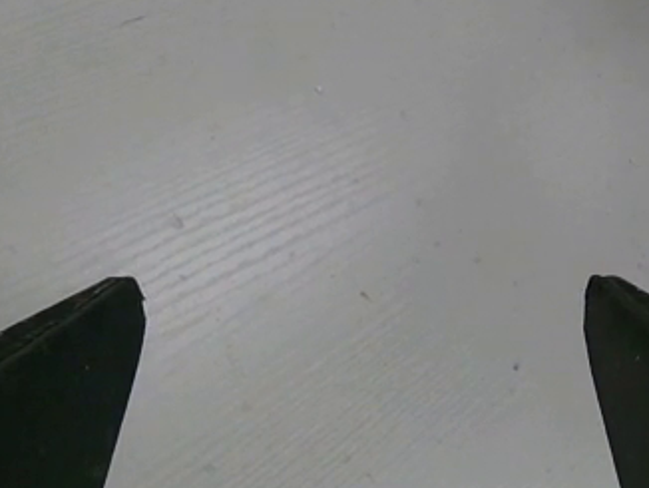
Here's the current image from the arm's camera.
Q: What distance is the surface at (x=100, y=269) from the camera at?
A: It's 28.7 cm away.
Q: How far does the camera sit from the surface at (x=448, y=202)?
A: Approximately 34.5 cm.
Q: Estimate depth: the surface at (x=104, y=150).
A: 30.1 cm, roughly.
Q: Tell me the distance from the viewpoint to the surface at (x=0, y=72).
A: About 29.8 cm.
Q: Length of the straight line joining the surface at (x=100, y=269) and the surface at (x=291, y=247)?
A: approx 7.3 cm
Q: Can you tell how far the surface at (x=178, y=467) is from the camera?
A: Looks like 27.4 cm.
